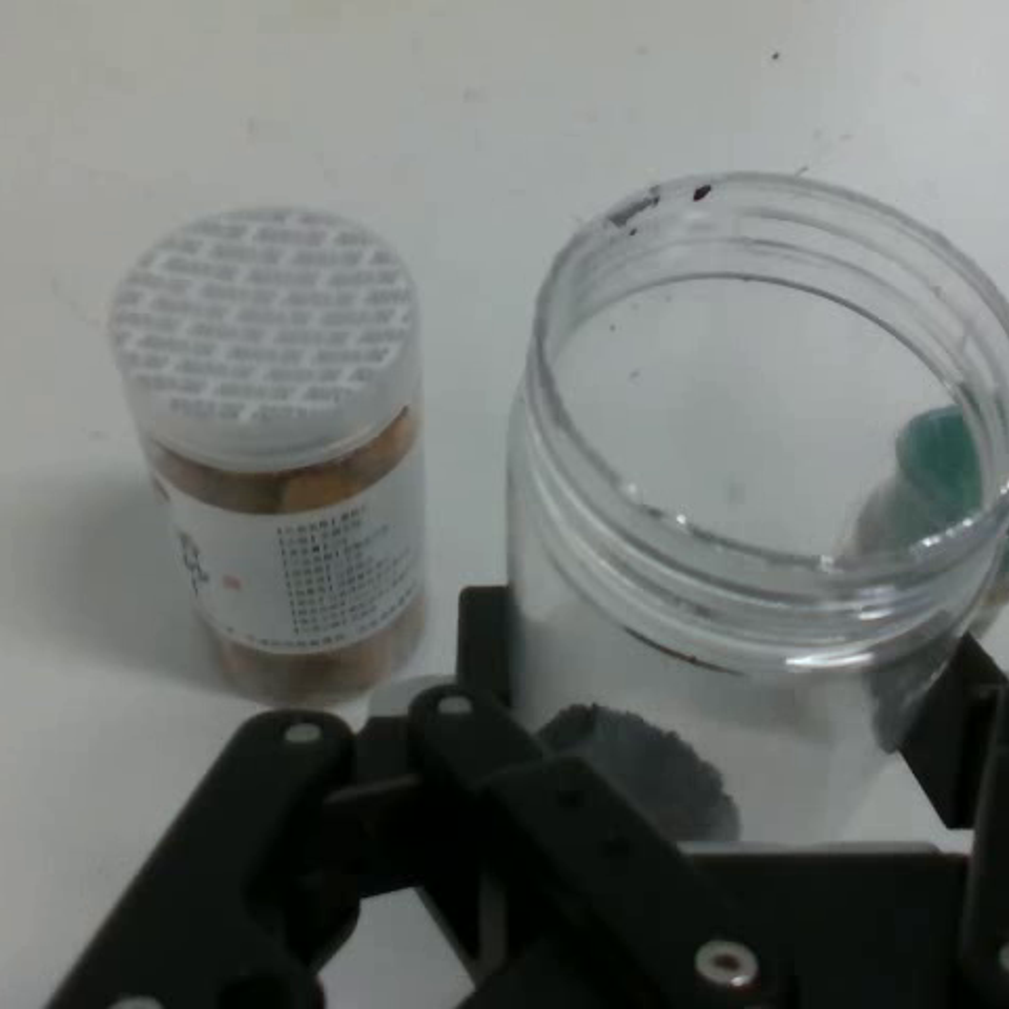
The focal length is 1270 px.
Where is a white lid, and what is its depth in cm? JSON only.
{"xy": [265, 324], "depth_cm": 26.4}
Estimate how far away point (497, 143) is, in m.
0.486
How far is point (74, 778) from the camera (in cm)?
32.8
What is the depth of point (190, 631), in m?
0.355
